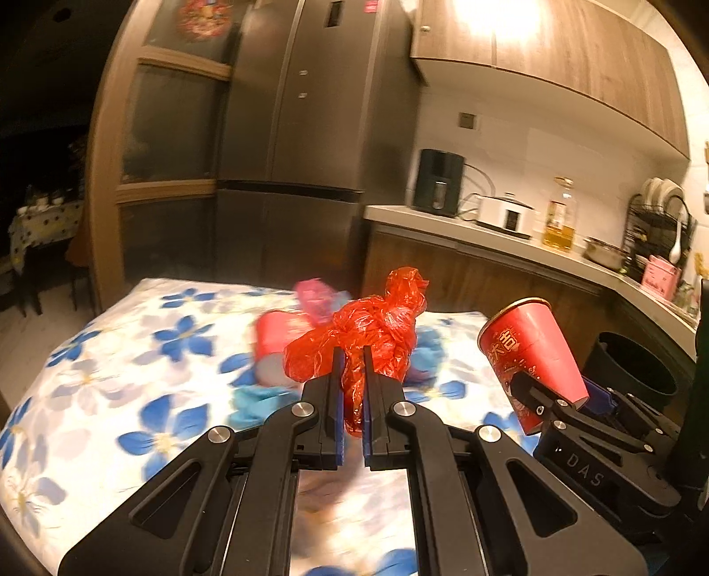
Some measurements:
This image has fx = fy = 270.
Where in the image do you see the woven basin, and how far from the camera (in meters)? I can't spot any woven basin.
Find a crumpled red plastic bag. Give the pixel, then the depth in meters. 372,328, 0.159 m
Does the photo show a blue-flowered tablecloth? Yes.
